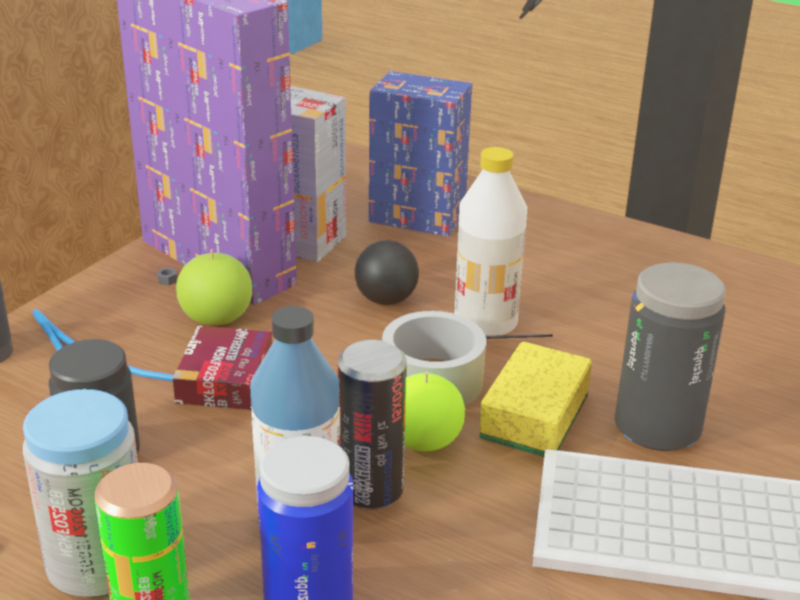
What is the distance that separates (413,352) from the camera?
44.00 inches

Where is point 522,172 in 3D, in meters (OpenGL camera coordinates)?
(0.379, 0.394, -3.614)

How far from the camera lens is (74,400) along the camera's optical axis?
826 millimetres

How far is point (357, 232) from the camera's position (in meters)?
1.343

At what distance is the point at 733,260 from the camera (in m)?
1.304

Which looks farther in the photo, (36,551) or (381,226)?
(381,226)

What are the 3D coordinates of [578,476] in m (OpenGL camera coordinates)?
(0.146, -0.144, -0.955)

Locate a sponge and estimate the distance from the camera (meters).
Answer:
(535,399), 1.005 meters

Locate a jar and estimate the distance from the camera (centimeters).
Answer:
(69, 479), 79.0 centimeters

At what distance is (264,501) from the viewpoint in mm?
779

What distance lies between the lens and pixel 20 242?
148.6cm

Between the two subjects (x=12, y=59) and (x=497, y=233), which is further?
(x=12, y=59)

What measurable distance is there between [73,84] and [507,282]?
67.8cm

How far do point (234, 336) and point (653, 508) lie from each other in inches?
16.46

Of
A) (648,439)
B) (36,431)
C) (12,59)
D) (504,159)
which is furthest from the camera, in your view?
(12,59)

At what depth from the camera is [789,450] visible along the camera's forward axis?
3.334 ft

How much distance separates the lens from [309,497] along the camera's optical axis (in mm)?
763

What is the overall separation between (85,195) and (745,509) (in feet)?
3.248

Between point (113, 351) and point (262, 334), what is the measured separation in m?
0.185
